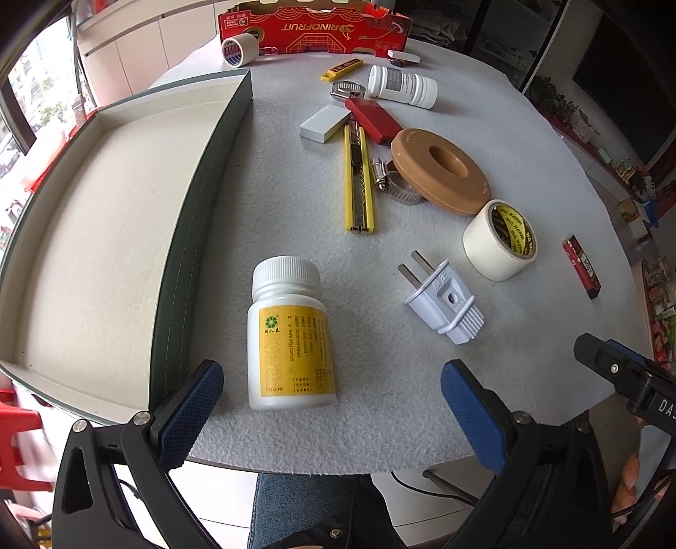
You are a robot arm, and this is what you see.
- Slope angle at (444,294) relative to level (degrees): 13
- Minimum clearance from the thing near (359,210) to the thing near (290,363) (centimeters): 4.3
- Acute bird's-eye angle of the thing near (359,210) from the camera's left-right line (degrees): 88
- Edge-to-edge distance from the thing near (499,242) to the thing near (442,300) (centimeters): 2.8
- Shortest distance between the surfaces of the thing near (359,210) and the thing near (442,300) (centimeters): 2.7
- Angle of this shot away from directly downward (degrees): 25
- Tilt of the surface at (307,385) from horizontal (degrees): 20
